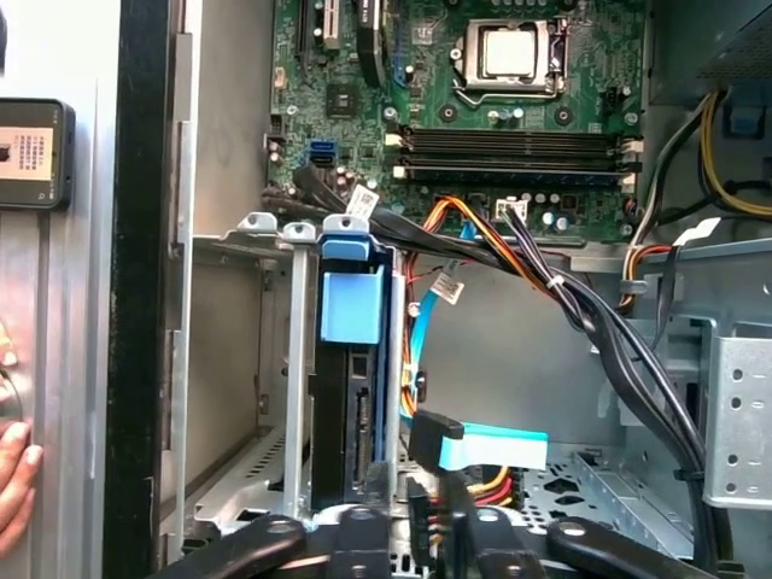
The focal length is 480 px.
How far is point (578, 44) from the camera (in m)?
0.31
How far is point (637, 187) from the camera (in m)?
0.31
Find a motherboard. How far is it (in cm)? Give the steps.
Location: (495, 103)
Opposite edges: (272, 116), (640, 123)
Size in pixels = √((640 − 272)² + (123 − 116)²) = 368 px
Real size ≈ 24.0 cm
Distance from the camera = focal length × real size ÷ size in pixels = 480 × 24.0 ÷ 368 = 31.3 cm
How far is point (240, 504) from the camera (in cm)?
20.1
